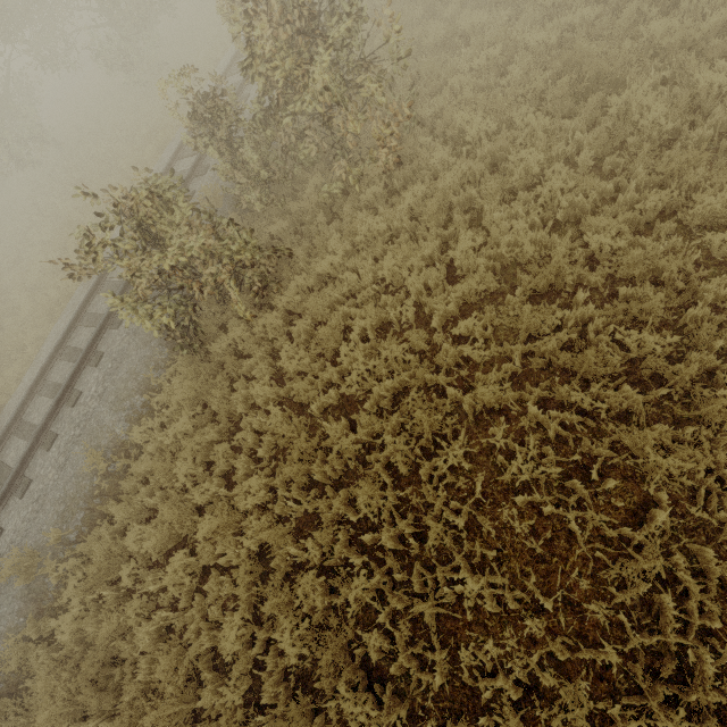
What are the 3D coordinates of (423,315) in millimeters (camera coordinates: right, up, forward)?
(1051, 851, 6406)

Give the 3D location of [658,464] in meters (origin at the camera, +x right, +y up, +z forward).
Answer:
(3.14, -1.07, 3.87)

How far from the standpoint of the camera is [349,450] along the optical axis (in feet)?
18.5

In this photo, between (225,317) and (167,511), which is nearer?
(167,511)

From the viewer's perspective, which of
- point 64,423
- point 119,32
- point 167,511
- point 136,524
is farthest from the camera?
point 119,32

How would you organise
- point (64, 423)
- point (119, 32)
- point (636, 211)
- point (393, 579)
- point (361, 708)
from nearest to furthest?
point (361, 708), point (393, 579), point (636, 211), point (64, 423), point (119, 32)

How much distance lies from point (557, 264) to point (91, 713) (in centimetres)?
969

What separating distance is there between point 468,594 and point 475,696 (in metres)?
1.06

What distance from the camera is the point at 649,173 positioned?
576 centimetres

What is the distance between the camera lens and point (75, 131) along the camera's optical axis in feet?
65.5

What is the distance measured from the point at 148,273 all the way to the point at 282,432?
12.0 ft

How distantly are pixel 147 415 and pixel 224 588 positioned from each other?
169 inches

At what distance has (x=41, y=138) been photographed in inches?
665

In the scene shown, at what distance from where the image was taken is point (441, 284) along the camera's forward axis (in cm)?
631

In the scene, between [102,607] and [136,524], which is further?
[136,524]

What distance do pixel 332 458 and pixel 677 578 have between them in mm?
4301

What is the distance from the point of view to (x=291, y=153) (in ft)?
27.9

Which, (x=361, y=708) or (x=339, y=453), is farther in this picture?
(x=339, y=453)

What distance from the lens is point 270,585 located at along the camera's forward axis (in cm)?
510

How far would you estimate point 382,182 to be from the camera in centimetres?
756

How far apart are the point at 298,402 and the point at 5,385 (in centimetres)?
1045

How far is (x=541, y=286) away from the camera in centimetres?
516

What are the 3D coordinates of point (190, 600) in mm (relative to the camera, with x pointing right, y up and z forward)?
(-2833, -3874, 5945)
